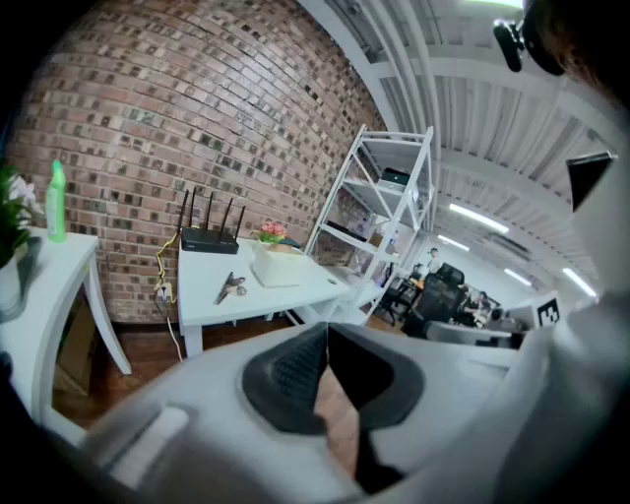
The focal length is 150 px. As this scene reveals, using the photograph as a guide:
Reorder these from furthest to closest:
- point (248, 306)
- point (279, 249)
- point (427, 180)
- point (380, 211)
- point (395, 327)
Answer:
point (395, 327) > point (380, 211) > point (427, 180) > point (279, 249) > point (248, 306)

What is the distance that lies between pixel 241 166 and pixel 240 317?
0.732 metres

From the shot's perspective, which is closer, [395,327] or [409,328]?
[409,328]

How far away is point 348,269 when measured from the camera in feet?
6.009

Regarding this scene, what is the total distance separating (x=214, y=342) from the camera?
2.580 ft

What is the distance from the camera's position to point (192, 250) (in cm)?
47.6

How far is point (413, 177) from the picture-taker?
30.25 inches

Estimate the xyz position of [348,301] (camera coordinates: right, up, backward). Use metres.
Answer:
(0.208, -0.361, -1.010)

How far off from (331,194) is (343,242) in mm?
652

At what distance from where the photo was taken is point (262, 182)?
0.795m

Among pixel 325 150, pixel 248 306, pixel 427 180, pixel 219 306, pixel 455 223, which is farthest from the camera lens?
pixel 455 223

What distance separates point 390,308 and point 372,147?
235.0cm

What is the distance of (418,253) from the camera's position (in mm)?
3952

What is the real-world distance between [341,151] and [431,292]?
5.117 feet

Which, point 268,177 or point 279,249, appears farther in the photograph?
point 268,177

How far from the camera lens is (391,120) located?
1259 mm

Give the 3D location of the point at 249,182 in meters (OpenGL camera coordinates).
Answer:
(-0.393, 0.384, -0.745)

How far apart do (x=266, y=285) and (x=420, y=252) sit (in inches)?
185.09

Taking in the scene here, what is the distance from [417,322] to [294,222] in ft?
4.446

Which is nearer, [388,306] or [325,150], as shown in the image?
[325,150]

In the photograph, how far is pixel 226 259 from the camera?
1.850ft

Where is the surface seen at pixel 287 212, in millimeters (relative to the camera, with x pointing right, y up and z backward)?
(-222, 273, -1012)

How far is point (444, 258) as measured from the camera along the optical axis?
3.971 meters
